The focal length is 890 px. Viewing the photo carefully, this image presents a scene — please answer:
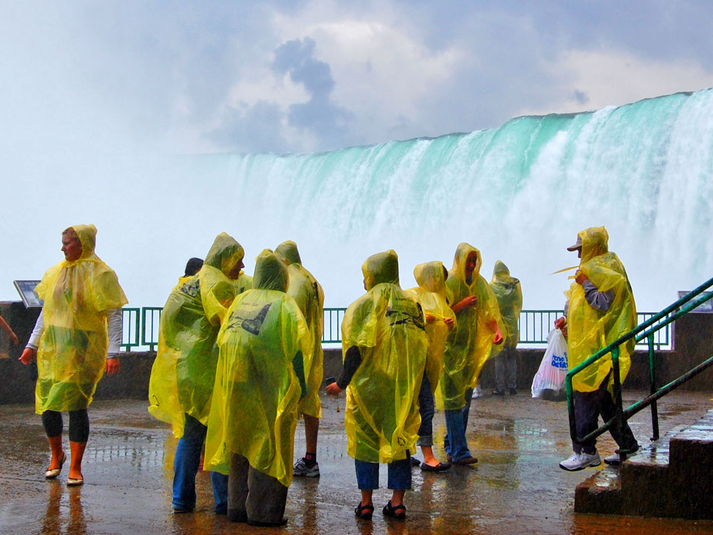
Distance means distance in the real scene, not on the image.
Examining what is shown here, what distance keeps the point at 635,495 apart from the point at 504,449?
258 cm

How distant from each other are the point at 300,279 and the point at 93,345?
56.9 inches

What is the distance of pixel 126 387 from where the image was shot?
37.7 feet

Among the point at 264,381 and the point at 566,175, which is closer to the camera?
the point at 264,381

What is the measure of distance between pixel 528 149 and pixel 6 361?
16.6 metres

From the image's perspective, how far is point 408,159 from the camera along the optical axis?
27.6 metres

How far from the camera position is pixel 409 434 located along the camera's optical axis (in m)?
4.94

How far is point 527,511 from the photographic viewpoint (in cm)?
510

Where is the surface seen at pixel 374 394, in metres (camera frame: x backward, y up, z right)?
(-4.96, -0.71, 0.10)

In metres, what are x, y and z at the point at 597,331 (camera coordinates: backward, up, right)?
(-5.85, -0.42, 1.58)

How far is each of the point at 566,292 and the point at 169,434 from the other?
3827 millimetres

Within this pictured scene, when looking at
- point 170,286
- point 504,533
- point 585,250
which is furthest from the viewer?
point 170,286

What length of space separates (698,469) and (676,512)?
26 cm

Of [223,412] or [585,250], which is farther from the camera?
[585,250]

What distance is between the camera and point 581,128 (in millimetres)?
22748

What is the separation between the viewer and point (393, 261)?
5.31m

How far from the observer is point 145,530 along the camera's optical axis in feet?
15.0

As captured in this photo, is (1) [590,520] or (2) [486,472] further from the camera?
(2) [486,472]

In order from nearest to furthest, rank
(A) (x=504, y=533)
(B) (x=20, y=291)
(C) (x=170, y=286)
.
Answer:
(A) (x=504, y=533) → (B) (x=20, y=291) → (C) (x=170, y=286)

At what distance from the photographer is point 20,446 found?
744 cm

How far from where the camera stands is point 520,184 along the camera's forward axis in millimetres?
23753

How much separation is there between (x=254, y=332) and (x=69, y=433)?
6.10ft

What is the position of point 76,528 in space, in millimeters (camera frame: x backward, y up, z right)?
(-4587, -1353, -1451)
